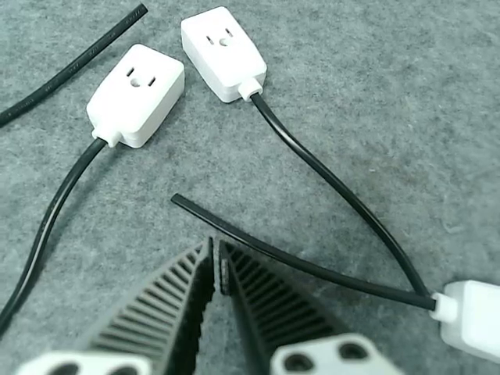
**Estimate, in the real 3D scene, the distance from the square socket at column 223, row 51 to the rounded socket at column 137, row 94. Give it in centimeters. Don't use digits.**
five centimetres

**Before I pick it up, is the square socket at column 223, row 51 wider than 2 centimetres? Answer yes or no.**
yes

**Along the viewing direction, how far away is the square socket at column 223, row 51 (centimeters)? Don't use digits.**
eighteen centimetres

